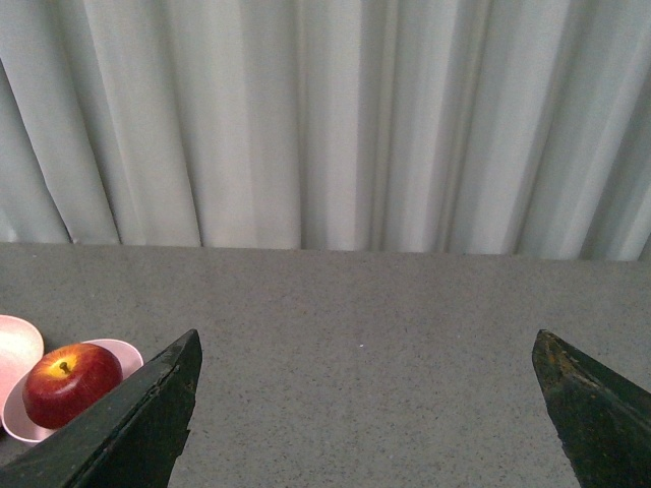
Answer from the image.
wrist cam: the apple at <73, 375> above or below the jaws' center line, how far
That's 20.2 cm down, gripper frame.
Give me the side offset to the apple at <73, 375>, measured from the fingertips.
My estimate is 22.9 cm left.
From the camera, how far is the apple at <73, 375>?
Its depth is about 35.0 cm.
